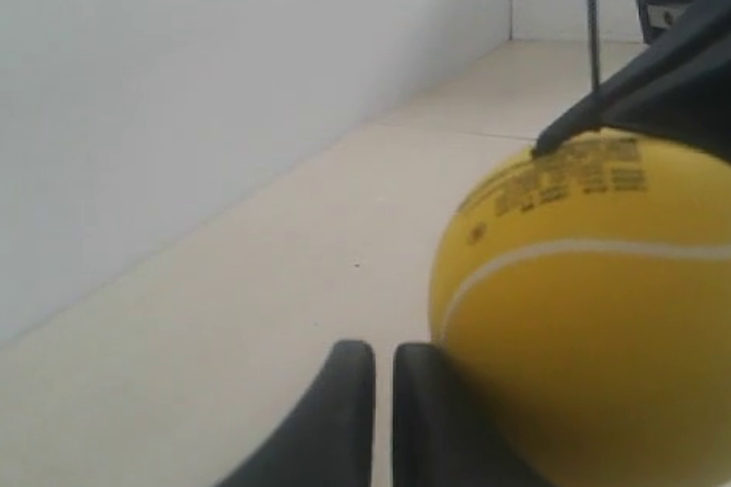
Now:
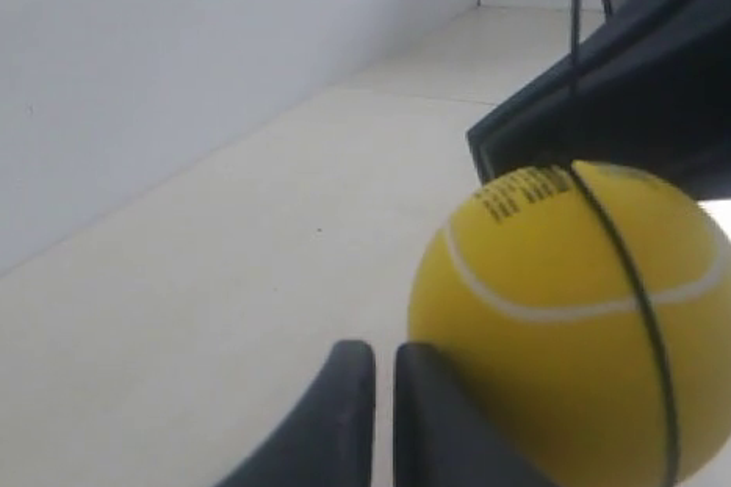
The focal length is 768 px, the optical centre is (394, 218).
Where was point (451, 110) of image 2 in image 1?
[484, 144]
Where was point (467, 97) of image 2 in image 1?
[500, 132]
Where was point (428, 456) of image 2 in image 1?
on the gripper
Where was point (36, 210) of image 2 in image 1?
[91, 249]
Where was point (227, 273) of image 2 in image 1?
[269, 308]
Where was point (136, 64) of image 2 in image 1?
[183, 110]
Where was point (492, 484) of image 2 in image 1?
on the gripper
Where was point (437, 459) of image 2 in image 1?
on the gripper
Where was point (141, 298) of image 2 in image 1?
[189, 332]
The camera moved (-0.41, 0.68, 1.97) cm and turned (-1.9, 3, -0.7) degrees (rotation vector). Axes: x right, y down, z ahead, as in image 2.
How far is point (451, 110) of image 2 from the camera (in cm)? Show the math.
Match in image 1: (484, 144)
Lens distortion: small
With the camera's turn undone = (484, 144) rotated by (1.9, -3, 0.7) degrees = (445, 119)
Disparity in y = 119 - 110 = 9 px, too small to triangulate
Estimated depth: about 76.1 cm
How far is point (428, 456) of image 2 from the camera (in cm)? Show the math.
Match in image 1: it moves with the camera, so can't triangulate
Estimated depth: about 8.2 cm
